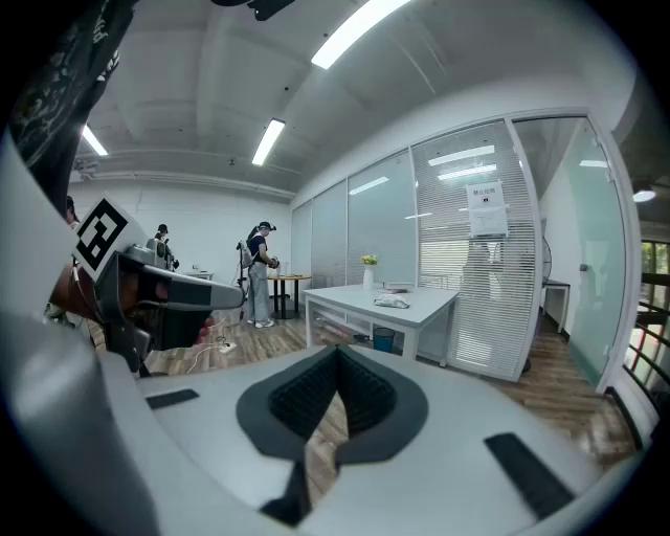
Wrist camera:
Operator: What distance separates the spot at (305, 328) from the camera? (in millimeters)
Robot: 2335
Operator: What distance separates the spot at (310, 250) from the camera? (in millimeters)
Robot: 3363
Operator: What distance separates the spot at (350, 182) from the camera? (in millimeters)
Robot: 2393
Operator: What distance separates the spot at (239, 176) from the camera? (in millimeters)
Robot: 3243
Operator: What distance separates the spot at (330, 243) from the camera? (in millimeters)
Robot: 2802
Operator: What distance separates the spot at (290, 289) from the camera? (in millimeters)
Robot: 4070
